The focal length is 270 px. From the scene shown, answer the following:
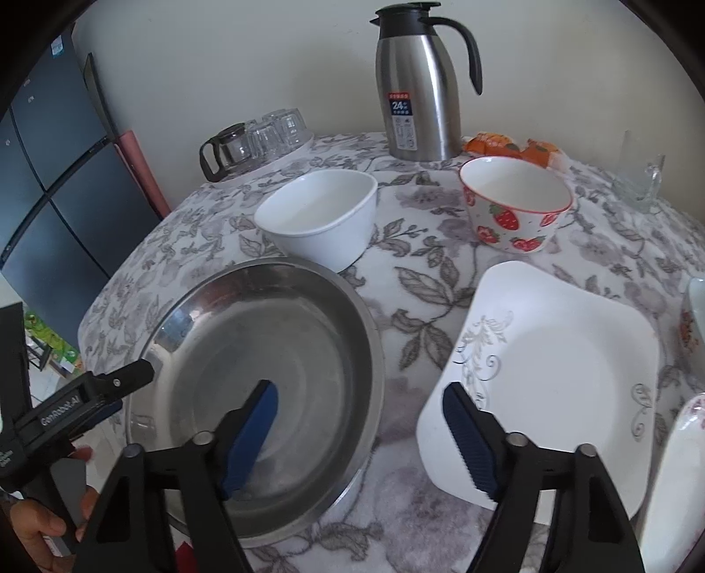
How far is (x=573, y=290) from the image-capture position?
6.24 inches

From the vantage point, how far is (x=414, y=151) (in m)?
0.36

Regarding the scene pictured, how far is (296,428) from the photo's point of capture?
172 millimetres

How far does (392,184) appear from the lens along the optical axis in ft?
1.07

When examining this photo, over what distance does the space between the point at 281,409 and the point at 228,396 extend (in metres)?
0.05

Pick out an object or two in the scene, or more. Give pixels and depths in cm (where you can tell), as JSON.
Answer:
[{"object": "white square plate", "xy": [560, 375], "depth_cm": 14.6}, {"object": "steel thermos", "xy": [419, 88], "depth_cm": 27.9}, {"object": "pink-flowered plate", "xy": [674, 476]}, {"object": "white square bowl", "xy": [322, 216], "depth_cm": 30.2}, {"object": "orange packet", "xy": [511, 146], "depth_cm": 30.0}, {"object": "table", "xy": [423, 282], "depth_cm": 22.6}]

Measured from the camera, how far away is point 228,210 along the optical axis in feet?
1.35

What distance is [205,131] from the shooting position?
0.69m

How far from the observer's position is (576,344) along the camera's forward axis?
0.504 ft

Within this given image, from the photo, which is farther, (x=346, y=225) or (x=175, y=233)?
(x=175, y=233)

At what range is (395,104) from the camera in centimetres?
31.1

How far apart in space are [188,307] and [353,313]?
17.4 cm

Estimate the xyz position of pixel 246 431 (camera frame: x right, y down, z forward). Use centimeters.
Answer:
(-3.6, 4.0, 7.8)

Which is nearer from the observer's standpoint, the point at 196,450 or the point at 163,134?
the point at 196,450

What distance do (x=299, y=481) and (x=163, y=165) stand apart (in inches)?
57.03

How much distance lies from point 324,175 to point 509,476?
29.6 cm

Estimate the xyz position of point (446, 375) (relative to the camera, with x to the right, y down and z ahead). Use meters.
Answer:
(0.052, 0.037, 0.148)

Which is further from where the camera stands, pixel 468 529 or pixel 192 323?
pixel 192 323
